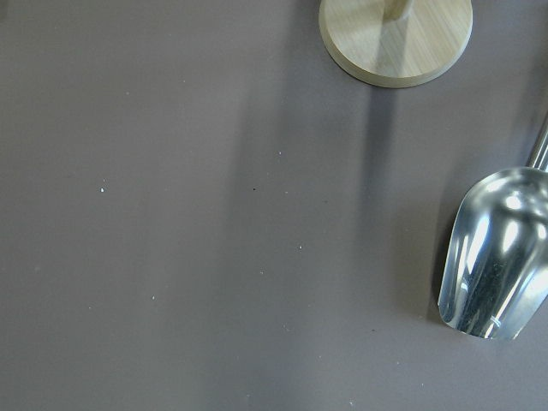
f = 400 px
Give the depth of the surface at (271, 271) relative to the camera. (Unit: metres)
I'd say 0.36 meters.
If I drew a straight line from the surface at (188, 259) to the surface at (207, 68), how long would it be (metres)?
It comes to 0.19 meters.
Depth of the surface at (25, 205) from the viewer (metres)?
Its depth is about 0.39 meters.
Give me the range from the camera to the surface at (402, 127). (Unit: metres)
Looks like 0.38 meters.
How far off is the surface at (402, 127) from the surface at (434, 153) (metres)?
It's about 0.04 meters.
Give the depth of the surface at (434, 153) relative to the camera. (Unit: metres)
0.37 meters, roughly.
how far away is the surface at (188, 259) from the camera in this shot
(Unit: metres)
Roughly 0.37 meters from the viewpoint.
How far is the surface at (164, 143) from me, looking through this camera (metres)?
Depth: 0.39 meters.
